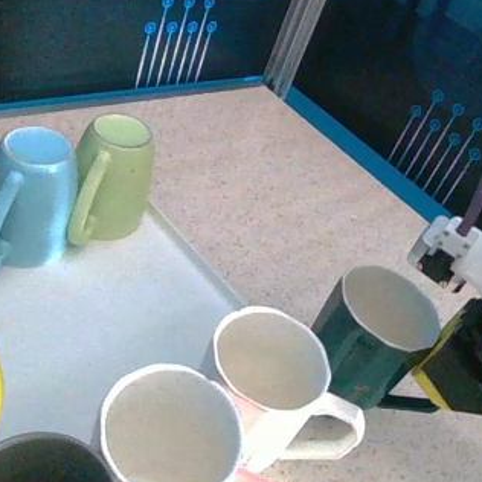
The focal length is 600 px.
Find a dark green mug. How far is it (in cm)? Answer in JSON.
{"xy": [377, 325], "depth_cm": 44.8}
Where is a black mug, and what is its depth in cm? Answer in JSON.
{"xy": [34, 475], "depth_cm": 30.9}
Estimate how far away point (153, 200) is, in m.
0.66
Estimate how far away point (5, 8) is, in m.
0.65
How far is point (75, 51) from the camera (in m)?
0.75
